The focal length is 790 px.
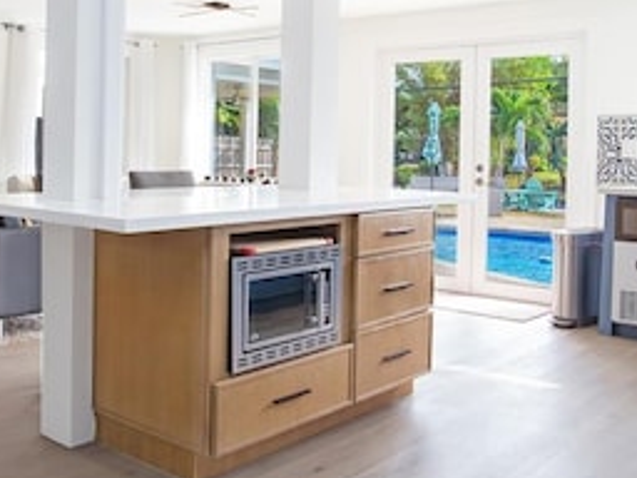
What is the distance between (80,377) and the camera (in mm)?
2895

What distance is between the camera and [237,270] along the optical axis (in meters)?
2.61

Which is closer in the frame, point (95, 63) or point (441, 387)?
point (95, 63)

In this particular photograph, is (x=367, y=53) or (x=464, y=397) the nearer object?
(x=464, y=397)

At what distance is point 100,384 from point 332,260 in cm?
96

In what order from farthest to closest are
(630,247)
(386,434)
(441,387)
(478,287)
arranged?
(478,287) > (630,247) > (441,387) > (386,434)

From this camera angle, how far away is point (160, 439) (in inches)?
106

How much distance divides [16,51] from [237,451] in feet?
18.7

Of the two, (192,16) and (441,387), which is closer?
(441,387)

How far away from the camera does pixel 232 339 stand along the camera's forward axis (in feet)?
8.62

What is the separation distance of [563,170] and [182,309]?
4.42 m

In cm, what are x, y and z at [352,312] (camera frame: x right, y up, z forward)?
(12, -28, 316)

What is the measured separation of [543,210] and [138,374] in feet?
14.4

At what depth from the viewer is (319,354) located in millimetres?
2987

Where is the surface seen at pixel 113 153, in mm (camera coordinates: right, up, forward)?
(-757, 317, 2860)

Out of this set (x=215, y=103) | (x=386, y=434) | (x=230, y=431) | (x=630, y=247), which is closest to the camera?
(x=230, y=431)

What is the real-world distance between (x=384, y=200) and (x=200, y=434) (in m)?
1.20

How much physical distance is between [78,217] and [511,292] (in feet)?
15.5

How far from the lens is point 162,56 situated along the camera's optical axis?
8.72 m

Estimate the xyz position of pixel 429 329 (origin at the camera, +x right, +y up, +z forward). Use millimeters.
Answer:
(481, -393, 3597)

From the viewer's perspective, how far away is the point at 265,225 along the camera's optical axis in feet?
9.11

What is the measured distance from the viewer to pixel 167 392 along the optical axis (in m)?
2.65

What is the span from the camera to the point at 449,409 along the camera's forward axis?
346cm
